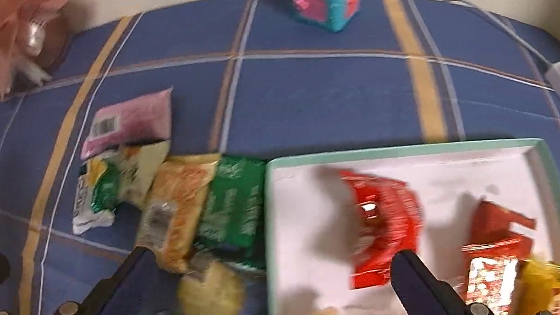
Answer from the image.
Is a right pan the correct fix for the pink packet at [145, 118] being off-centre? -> no
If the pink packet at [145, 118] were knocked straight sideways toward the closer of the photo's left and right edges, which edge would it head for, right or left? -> left
